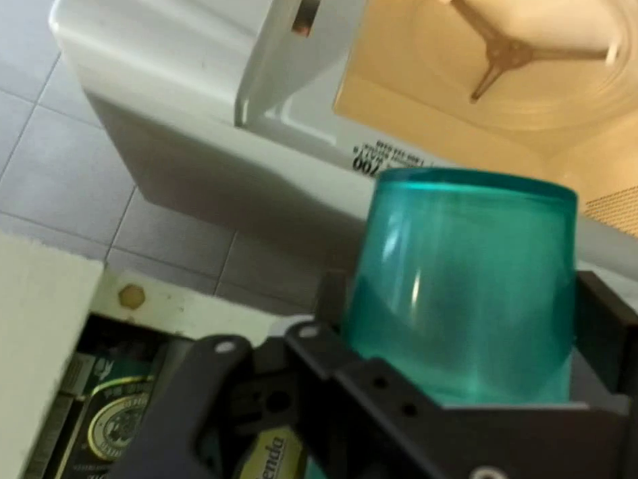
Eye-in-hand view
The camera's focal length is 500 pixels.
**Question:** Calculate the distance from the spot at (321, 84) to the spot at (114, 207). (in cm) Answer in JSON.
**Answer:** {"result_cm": 32.3}

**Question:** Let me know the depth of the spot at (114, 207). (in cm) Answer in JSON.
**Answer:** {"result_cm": 50.7}

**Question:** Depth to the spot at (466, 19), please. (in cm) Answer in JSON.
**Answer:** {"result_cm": 40.9}

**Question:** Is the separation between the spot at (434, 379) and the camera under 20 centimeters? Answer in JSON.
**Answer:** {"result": true}

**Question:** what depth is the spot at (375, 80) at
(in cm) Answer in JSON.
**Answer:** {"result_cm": 53.6}

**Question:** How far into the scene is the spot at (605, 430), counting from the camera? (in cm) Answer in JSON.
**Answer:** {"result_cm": 8.5}

